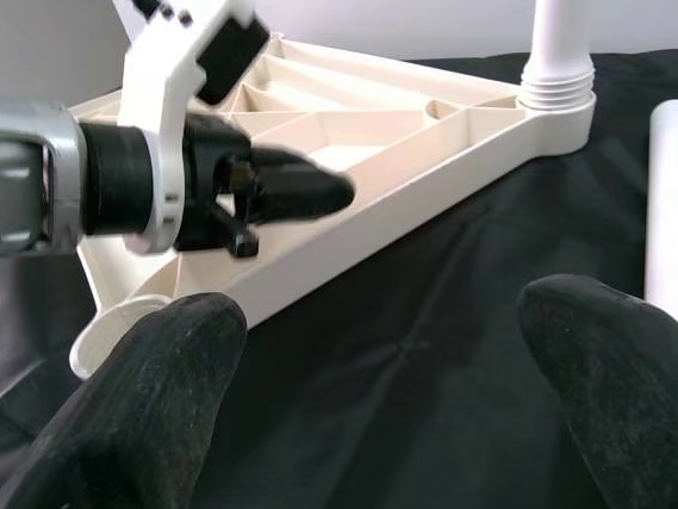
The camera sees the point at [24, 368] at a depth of 26.1 cm.
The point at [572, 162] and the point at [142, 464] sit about 32.0 cm from each other.
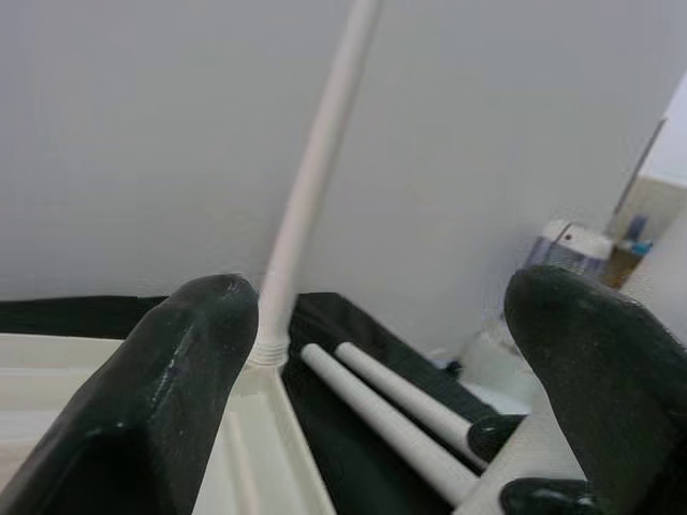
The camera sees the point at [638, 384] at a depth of 6.3 cm.
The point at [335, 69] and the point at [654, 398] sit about 39.1 cm from each other.
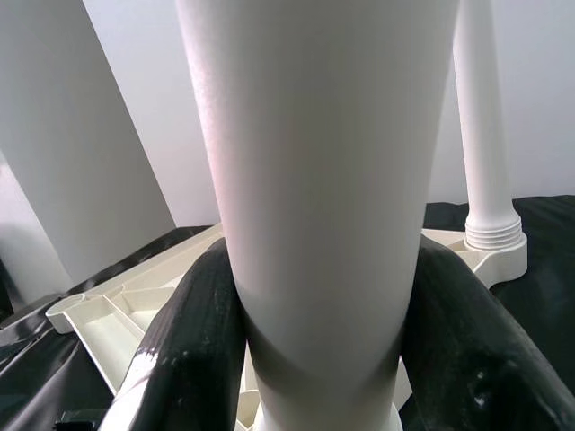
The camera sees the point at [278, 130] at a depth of 5.3 cm.
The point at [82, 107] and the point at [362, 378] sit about 102.2 cm from each other.
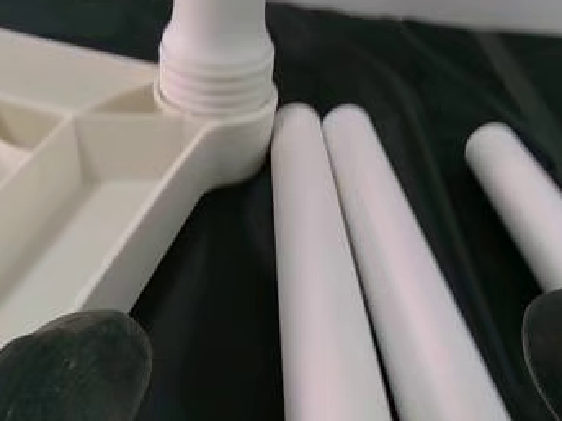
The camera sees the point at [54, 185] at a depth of 23.7 cm.
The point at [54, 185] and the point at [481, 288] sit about 15.7 cm from each other.
